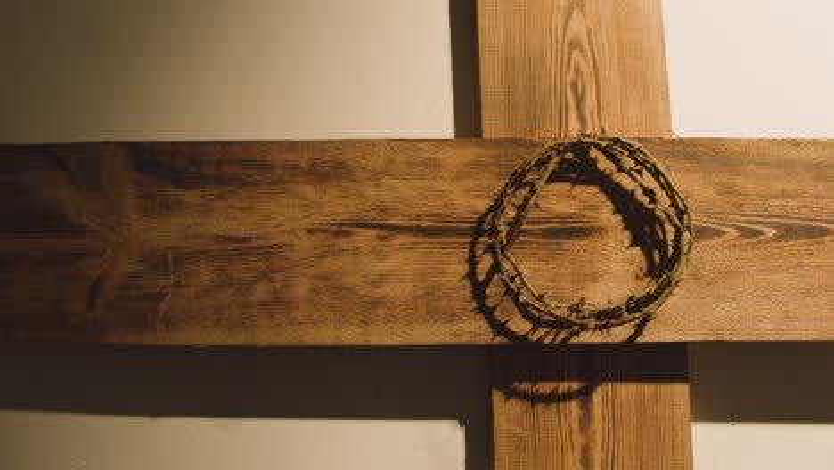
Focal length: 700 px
I want to know how far pixel (622, 198) is from the crown of thorns located at (637, 205).
~0.6 inches
distance from camera to pixel (50, 9)?
~32.9 inches
How far off is the crown of thorns located at (637, 205) from whoever took this picture?
~27.7 inches
Pixel (50, 9) from pixel (505, 358), distance?
~26.4 inches
What's the range from the camera to pixel (505, 358)?
~28.1 inches
For this image, determine the depth of pixel (214, 387).
~31.0 inches
Where along the depth axis is pixel (622, 198), counting from the camera?
~27.8 inches
